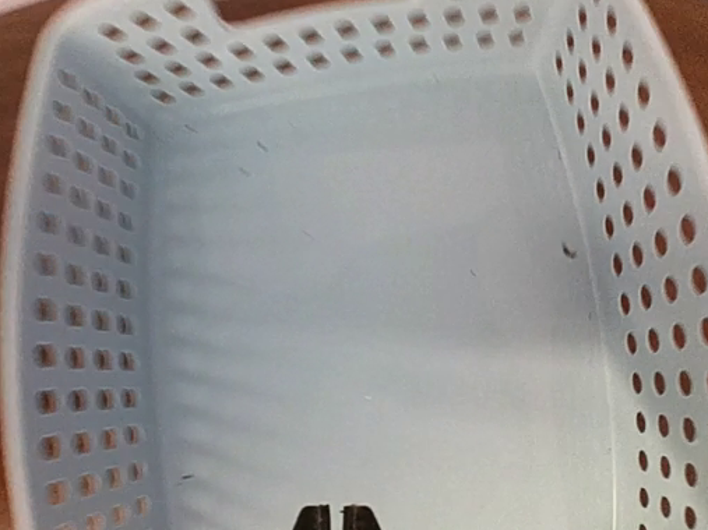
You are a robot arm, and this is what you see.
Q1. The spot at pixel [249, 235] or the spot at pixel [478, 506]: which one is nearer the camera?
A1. Closer: the spot at pixel [478, 506]

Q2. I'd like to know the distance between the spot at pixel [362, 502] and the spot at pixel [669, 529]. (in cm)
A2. Just about 11.7 cm.

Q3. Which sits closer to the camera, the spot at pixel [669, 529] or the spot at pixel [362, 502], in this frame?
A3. The spot at pixel [669, 529], it seems.

